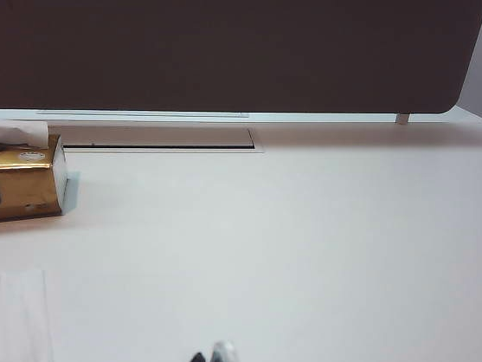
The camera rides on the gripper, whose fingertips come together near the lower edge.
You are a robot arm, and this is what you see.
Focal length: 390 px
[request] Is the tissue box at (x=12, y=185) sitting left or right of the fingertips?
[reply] With respect to the fingers, the tissue box at (x=12, y=185) is located on the left.
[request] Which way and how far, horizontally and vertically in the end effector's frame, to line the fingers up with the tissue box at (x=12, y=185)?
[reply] To center the tissue box at (x=12, y=185) on the tool axis, the gripper moves 0.234 m left and 0.110 m down.
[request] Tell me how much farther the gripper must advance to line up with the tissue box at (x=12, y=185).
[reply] For the fingertips to be even with the tissue box at (x=12, y=185), the arm must advance 0.285 m.
